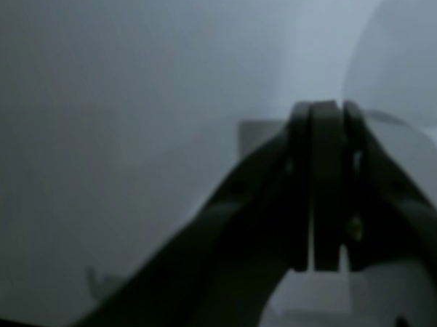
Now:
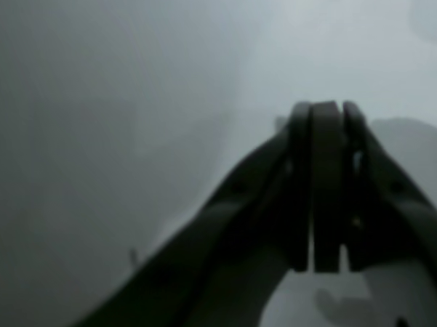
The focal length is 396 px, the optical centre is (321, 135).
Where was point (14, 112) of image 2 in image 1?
out of view
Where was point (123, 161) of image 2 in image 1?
[116, 4]
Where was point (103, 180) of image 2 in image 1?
[88, 37]
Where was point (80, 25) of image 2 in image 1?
out of view
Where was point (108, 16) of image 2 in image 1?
out of view
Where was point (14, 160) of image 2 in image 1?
out of view
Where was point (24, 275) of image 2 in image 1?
out of view
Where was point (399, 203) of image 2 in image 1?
on the gripper
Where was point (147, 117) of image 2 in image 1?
out of view
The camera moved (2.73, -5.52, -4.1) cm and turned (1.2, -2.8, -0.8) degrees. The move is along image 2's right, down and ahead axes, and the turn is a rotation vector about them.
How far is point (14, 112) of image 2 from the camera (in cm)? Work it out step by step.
In image 1: out of view, so can't triangulate
Depth by eye ≈ 20.2 cm
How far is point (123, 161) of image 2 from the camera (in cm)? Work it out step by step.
In image 1: (116, 4)
Lens distortion: small
Without the rotation = (116, 4) rotated by (-1.2, 2.8, 0.8) degrees = (143, 13)
Disparity in y = 13 − 161 = -148 px
Pixels from centre = 13 − 135 = -122 px
Depth = (focal length × move down − pixels from centre × move ahead) / disparity = (396 × (-5.52) − (-122) × (-4.1)) / (-148) = (-2185.92 − 500.2) / (-148) = -2686.12 / (-148) = 18.1 cm
